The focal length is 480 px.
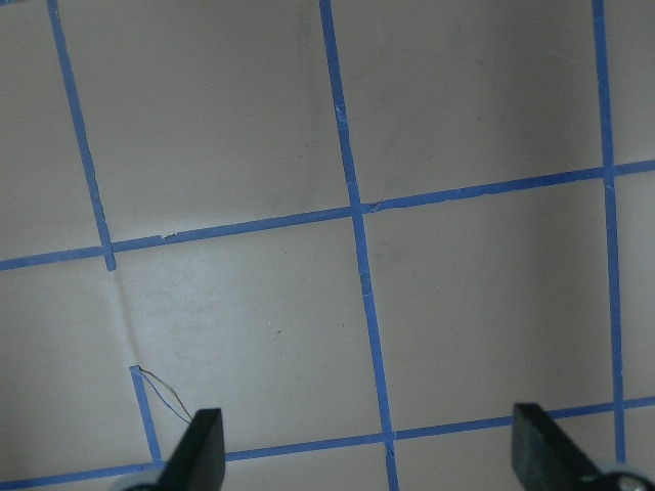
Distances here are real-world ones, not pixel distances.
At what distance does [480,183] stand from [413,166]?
0.213 ft

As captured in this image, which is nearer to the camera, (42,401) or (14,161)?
(14,161)

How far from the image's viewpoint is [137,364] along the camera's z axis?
487mm

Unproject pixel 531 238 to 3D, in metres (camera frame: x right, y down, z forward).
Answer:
(0.193, -0.006, 0.456)

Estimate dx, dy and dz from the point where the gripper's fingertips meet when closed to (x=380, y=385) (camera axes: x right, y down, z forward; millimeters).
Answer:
(40, 85, 326)

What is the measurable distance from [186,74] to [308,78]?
11.1 cm

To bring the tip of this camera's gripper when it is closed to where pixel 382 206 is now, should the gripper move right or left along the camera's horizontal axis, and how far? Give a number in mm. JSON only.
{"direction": "right", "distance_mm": 38}

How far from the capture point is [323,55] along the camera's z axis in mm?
428

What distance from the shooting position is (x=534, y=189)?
0.447 meters

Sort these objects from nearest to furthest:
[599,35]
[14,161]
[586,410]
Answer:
1. [599,35]
2. [14,161]
3. [586,410]

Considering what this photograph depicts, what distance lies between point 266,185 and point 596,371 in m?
0.378

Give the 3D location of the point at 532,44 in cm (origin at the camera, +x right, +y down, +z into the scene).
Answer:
(18.1, -17.9, 42.3)

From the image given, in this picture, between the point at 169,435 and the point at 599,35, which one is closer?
the point at 599,35

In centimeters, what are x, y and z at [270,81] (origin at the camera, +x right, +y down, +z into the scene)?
(-5.4, -15.0, 43.3)

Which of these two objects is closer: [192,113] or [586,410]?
[192,113]

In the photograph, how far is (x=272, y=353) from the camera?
48.2 cm

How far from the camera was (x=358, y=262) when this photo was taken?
463 mm

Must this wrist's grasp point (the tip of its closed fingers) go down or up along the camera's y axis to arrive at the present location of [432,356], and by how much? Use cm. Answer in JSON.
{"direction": "down", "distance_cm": 5.4}

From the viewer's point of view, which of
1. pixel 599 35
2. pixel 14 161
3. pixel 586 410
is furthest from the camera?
pixel 586 410

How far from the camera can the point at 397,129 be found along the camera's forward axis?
43.9 centimetres

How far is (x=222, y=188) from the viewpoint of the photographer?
452 mm

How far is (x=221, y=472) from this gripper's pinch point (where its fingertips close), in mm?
49

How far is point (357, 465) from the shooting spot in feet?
1.653

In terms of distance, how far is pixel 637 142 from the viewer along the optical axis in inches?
17.21

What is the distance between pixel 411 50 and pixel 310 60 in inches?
3.59

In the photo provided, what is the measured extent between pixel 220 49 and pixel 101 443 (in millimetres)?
420

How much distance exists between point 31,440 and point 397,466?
15.43 inches
